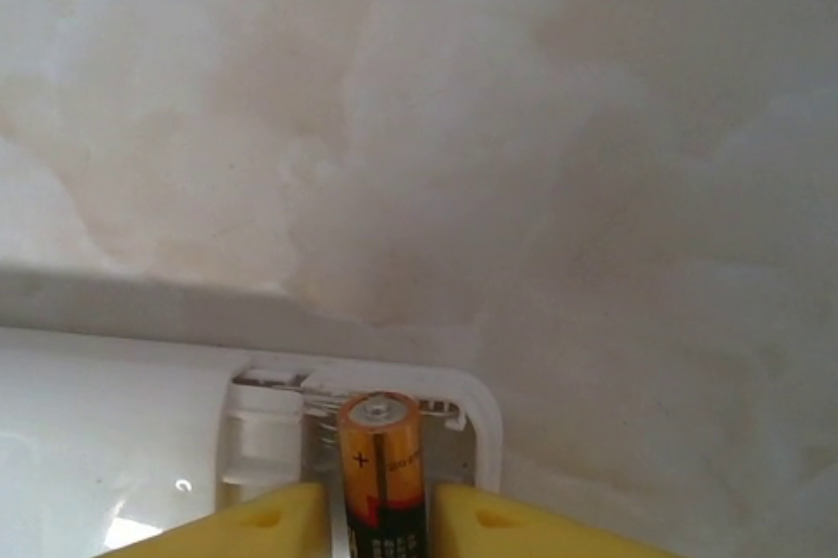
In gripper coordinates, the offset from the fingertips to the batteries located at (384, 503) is 0.0 centimetres left, 1.1 centimetres up and 0.9 centimetres back.
